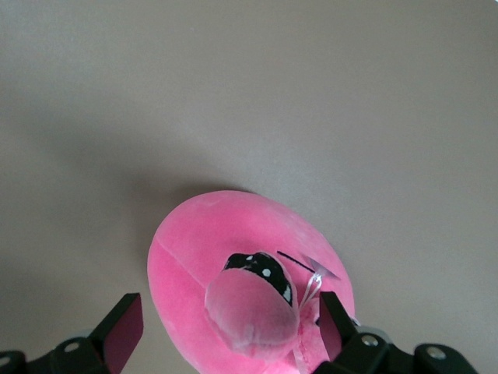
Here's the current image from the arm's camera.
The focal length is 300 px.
What planar move lines the claw up with the toy at x=239, y=266, no forward motion?
Answer: Pointing the fingers straight at the toy at x=239, y=266 calls for a shift of 0.2 in right and 0.6 in up.
